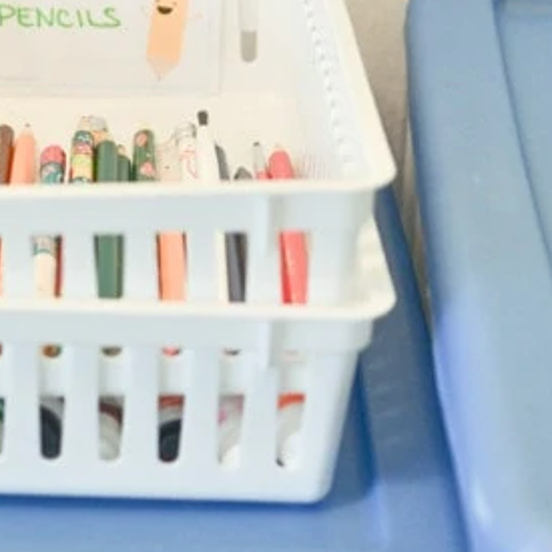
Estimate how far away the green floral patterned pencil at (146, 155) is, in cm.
73.8
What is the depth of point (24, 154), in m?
0.730
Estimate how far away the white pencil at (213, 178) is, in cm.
71.8
